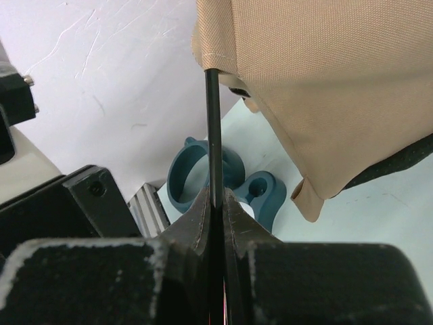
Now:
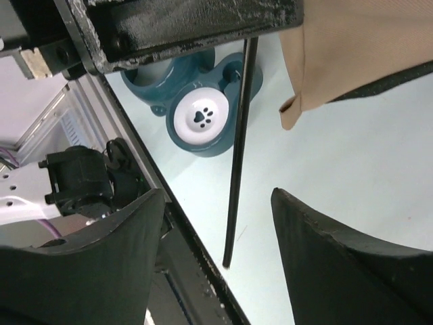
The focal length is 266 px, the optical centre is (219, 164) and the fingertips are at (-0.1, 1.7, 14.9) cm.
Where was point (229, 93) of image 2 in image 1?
[255, 205]
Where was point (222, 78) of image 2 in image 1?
[248, 193]
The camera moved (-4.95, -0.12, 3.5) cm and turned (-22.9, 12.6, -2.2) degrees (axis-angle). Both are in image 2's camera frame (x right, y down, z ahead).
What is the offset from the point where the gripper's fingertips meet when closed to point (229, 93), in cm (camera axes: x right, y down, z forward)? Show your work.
In image 1: (255, 205)
Lens distortion: small
Corrected for the turn = (255, 205) rotated by (22.9, -12.6, 2.2) degrees = (196, 97)
Parallax in x = 196 - 229 = -33 px
Pixels from centre = 196 - 219 = -23 px
Depth = (focal length · move right - pixels from centre · move ahead) / parallax = (266 · (-4.95) - (-23) · 3.5) / (-33) = (-1316.7 - (-80.5)) / (-33) = -1236.2 / (-33) = 37.5 cm
Right of the camera = (x - centre x) · depth / focal length = (229 - 219) · 37.5 / 266 = 1.4 cm
Down from the camera = (y - centre y) · depth / focal length = (93 - 164) · 37.5 / 266 = -10.0 cm
Offset = (right, down, depth) - fingertips = (1.4, -10.0, 37.5) - (-0.1, 1.7, 14.9) = (1.5, -11.7, 22.6) cm
If I closed now, would that point be between the fingertips? no
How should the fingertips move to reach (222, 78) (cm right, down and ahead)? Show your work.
In image 1: (248, 193)
Lens distortion: small
Corrected for the turn = (248, 193) rotated by (22.9, -12.6, 2.2) degrees = (189, 84)
Parallax in x = 189 - 222 = -33 px
Pixels from centre = 189 - 219 = -30 px
Depth = (focal length · move right - pixels from centre · move ahead) / parallax = (266 · (-4.95) - (-30) · 3.5) / (-33) = (-1316.7 - (-105)) / (-33) = -1211.7 / (-33) = 36.7 cm
Right of the camera = (x - centre x) · depth / focal length = (222 - 219) · 36.7 / 266 = 0.4 cm
Down from the camera = (y - centre y) · depth / focal length = (78 - 164) · 36.7 / 266 = -11.9 cm
Offset = (right, down, depth) - fingertips = (0.4, -11.9, 36.7) - (-0.1, 1.7, 14.9) = (0.5, -13.6, 21.8) cm
If I closed now, would that point be between the fingertips? no
